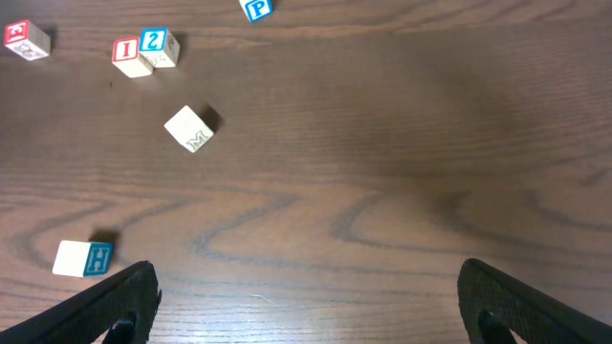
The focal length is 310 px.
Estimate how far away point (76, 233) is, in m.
0.32
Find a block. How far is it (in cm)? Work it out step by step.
Position in the image: (26, 39)
Endpoints: (19, 53), (36, 27)
Size in the image = √((36 − 19)² + (53 − 27)²) = 31 px
True size ≈ 3.8 cm
Distance from the camera = focal length × true size / size in the image = 310 × 3.8 / 31 = 38.0 cm
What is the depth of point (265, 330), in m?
0.27
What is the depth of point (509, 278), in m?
0.08
